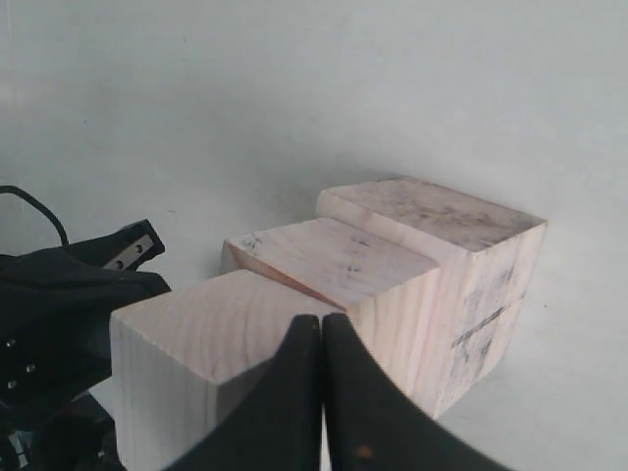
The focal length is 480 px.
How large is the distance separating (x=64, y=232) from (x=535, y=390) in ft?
1.968

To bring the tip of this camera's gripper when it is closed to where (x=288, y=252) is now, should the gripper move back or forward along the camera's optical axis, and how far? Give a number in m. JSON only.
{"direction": "forward", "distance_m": 0.057}

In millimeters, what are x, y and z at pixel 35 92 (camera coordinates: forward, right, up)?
(648, -366, 165)

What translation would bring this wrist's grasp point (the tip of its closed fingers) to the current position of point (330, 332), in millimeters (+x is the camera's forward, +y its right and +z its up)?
(-16, 2, 9)

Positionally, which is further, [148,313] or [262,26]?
[262,26]

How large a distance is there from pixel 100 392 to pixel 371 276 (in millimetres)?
608

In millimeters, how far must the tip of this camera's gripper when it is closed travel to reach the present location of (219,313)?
35

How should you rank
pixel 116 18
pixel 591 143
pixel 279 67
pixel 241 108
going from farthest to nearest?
pixel 116 18, pixel 241 108, pixel 279 67, pixel 591 143

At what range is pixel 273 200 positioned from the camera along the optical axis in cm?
36.5

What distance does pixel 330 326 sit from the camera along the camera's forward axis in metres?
0.108

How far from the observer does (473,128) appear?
0.826ft

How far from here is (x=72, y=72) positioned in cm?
56.3

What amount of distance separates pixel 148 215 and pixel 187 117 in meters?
0.126

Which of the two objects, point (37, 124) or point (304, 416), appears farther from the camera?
point (37, 124)

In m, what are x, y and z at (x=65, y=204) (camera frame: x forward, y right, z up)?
(0.638, -0.323, 0.016)

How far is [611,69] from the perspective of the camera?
0.207 meters

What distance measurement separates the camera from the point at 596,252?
0.222 metres

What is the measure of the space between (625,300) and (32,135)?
71.8 centimetres

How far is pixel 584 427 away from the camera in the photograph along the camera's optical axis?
9.31 inches

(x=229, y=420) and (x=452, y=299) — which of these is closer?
(x=229, y=420)

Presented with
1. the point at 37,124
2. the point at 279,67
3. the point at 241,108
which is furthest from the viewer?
the point at 37,124

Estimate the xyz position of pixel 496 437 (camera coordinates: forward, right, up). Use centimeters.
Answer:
(26.9, 10.1, -12.1)

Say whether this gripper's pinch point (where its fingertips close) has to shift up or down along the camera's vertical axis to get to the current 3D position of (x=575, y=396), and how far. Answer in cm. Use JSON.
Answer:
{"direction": "down", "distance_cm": 5.4}

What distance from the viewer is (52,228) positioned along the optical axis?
2.240 ft

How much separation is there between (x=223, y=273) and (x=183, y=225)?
0.286m

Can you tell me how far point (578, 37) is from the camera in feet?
0.703

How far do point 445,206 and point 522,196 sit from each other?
0.041m
